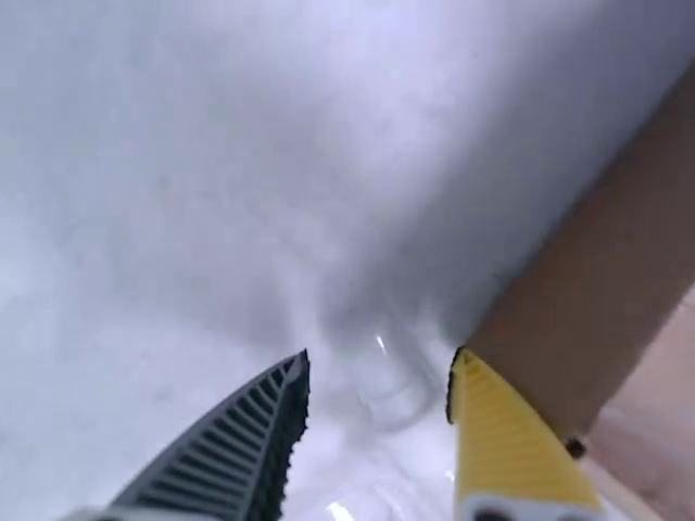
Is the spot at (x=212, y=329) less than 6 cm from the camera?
No.
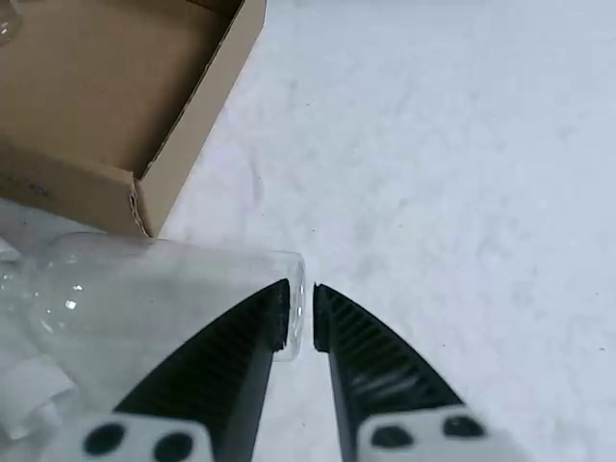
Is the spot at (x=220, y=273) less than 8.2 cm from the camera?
No.
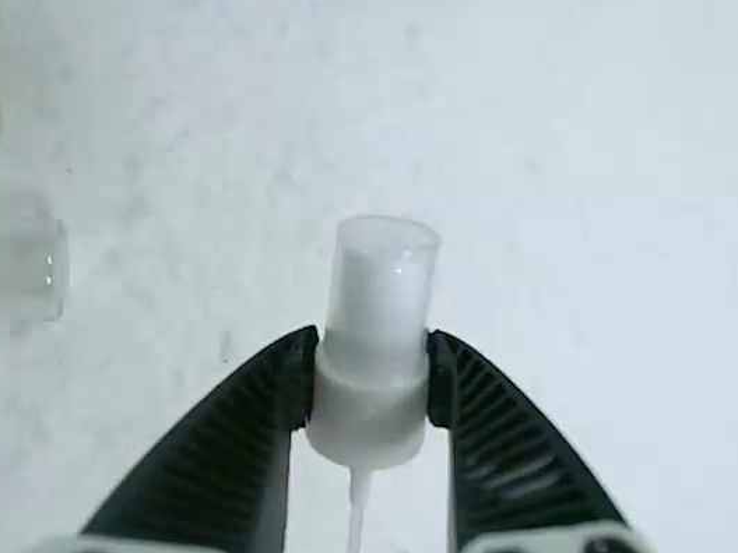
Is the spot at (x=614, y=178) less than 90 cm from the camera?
Yes.
